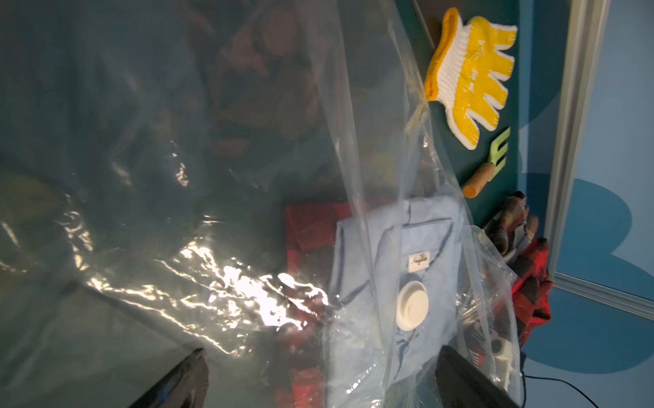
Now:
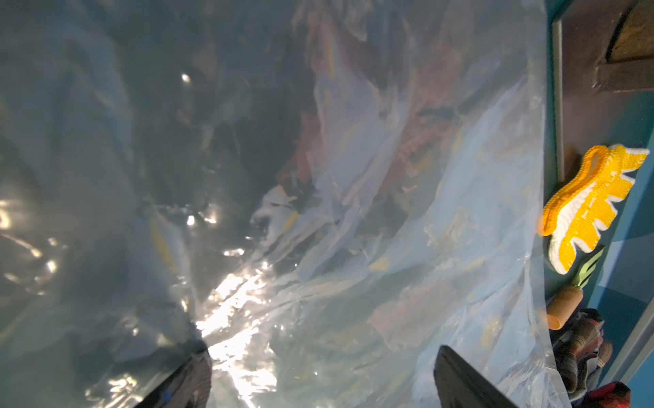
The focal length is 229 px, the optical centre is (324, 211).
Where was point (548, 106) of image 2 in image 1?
out of view
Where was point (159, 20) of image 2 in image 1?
out of view
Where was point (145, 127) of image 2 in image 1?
out of view
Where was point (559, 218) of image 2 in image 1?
[439, 82]
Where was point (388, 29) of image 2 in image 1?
out of view
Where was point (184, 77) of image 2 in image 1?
out of view
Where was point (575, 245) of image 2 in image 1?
[473, 119]
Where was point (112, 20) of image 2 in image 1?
out of view
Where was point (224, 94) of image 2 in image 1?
out of view
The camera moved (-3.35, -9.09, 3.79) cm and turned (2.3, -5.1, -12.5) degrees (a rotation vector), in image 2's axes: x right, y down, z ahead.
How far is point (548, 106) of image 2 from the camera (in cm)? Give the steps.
Match in image 1: out of view, so can't triangulate
Depth ≈ 14.3 cm
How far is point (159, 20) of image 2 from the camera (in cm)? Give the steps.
Match in image 1: out of view, so can't triangulate
Depth ≈ 5.3 cm
